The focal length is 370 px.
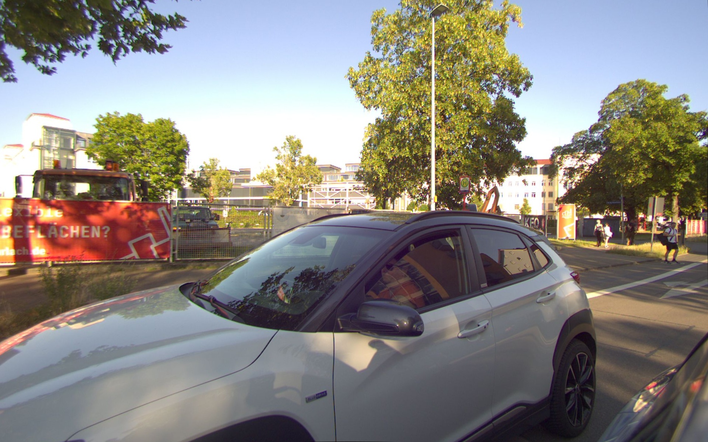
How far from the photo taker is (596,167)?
1534 inches

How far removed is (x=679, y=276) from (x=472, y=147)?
9.70 meters

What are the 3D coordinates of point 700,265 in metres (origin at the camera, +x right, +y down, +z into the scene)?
(13.41, 1.77, 13.99)

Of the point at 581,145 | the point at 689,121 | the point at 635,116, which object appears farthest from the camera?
the point at 581,145

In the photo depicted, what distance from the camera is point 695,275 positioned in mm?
11030

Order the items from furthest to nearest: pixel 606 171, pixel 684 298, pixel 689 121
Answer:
pixel 606 171
pixel 689 121
pixel 684 298

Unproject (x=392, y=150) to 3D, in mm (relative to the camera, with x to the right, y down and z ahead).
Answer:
(1854, -2749, 15813)

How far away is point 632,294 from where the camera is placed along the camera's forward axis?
308 inches

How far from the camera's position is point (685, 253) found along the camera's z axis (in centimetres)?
1909

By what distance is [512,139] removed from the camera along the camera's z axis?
16.9 meters

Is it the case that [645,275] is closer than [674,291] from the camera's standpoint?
No

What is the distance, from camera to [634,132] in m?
20.1

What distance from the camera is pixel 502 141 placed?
16388mm

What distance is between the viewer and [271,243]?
8.53 ft

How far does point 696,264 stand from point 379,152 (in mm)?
13128

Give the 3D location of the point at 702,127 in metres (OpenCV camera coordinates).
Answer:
(17.90, -4.37, 18.54)

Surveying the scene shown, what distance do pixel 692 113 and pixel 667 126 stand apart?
8.68 feet

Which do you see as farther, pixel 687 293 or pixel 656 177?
pixel 656 177

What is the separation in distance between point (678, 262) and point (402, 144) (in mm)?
12304

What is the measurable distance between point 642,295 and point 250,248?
8.64 meters

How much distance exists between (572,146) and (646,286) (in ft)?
115

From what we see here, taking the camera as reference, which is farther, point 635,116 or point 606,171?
point 606,171

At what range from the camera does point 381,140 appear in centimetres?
1738
